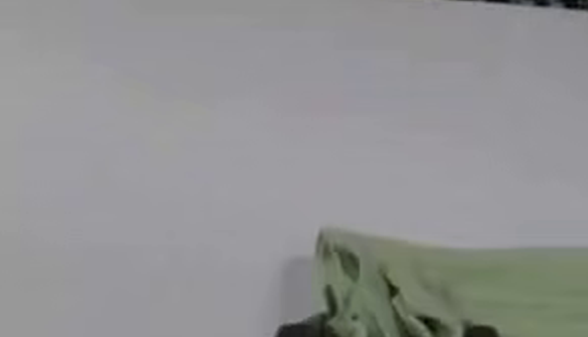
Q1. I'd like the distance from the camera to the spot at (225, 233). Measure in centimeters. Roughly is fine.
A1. Close to 31 centimeters.

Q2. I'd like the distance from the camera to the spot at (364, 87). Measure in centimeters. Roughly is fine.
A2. Close to 43 centimeters.

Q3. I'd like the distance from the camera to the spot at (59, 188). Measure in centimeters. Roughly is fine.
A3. Close to 33 centimeters.

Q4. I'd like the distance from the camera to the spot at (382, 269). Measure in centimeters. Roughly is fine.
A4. Close to 29 centimeters.

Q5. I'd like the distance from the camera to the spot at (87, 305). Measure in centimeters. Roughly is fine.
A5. Close to 27 centimeters.

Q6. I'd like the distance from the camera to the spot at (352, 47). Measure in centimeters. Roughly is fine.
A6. Close to 48 centimeters.

